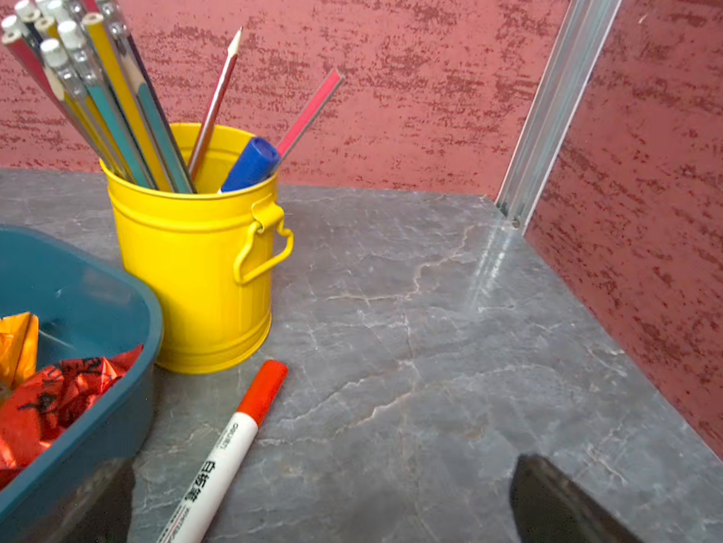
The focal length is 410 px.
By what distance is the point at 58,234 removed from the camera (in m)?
0.317

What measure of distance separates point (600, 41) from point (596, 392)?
0.343 metres

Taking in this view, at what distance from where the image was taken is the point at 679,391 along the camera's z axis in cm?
37.1

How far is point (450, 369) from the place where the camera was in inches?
11.36

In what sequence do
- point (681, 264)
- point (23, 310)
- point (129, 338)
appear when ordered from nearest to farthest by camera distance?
point (129, 338), point (23, 310), point (681, 264)

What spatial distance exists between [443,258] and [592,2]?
0.290m

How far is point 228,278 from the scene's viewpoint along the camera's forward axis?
0.695ft

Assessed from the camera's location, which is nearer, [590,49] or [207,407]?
[207,407]

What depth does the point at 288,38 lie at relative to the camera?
402 mm

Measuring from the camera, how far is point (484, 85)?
1.557 feet

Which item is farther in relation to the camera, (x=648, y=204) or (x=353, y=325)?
(x=648, y=204)

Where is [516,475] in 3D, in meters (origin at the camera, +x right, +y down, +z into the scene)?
(0.035, 0.044, 0.101)

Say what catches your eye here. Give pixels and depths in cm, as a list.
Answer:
- red-and-white marker pen (208,487): 18.1 cm

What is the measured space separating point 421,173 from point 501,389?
30.4cm

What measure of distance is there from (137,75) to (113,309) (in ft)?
0.389

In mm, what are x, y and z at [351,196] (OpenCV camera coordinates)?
(-14, -81, 460)

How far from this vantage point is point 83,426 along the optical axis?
0.452ft

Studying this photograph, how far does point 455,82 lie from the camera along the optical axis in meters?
0.466
